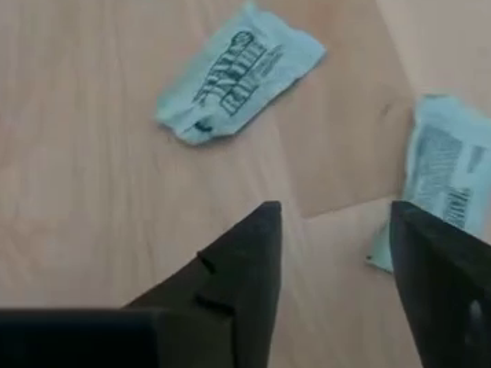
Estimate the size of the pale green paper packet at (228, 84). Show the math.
Actual size: about 5.5 cm
Edge pixels: (177, 136), (287, 27)
Apparent size = sqrt((287 - 177)^2 + (136 - 27)^2) = 155 px
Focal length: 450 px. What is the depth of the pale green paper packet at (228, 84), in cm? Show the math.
Depth = focal length * actual size / apparent size = 450 * 5.5 / 155 = 16.0 cm
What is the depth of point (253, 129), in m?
0.155
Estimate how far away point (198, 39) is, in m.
0.159
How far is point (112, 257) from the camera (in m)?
0.139
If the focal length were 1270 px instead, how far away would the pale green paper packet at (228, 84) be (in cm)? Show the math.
Depth = focal length * actual size / apparent size = 1270 * 5.5 / 155 = 45.1 cm
